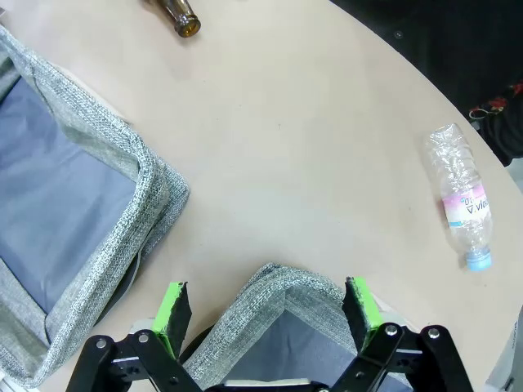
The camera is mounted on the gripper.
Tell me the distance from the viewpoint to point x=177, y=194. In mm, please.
261 mm.
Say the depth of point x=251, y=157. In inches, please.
11.1 in.
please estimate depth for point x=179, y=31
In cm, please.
28.1 cm.
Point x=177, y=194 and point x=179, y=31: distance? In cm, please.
18.4 cm.
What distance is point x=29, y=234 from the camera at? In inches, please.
9.1 in.
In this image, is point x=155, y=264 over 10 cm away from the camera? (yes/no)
Yes.
